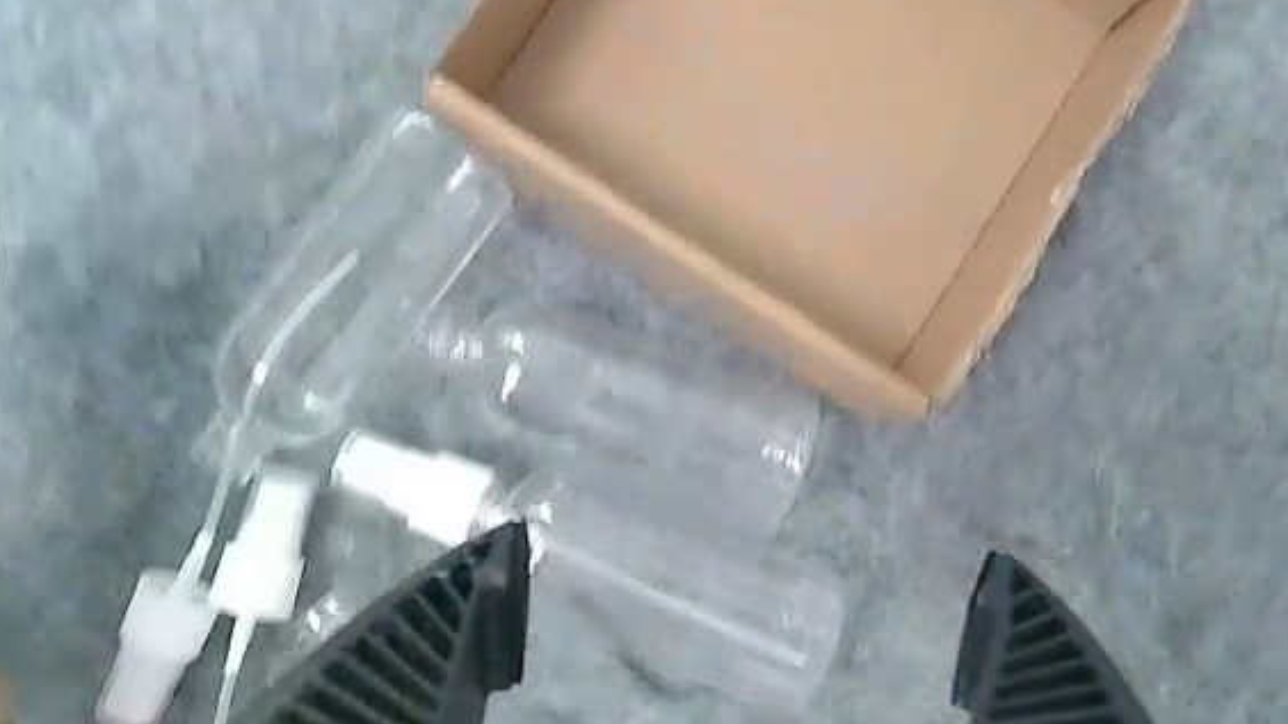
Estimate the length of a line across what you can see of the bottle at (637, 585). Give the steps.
True size ~ 15.9 cm
Edges: (336, 458), (828, 666)
Size in pixels = sqrt((828 - 336)**2 + (666 - 458)**2) = 534 px
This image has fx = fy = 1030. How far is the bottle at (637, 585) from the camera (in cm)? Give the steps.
Distance = focal length * true size / size in pixels = 1030 * 15.9 / 534 = 30.7 cm
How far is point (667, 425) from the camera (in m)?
0.32
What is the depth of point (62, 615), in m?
0.31
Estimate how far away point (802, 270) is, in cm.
32.5
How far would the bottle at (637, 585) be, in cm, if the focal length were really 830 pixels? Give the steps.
Distance = focal length * true size / size in pixels = 830 * 15.9 / 534 = 24.7 cm
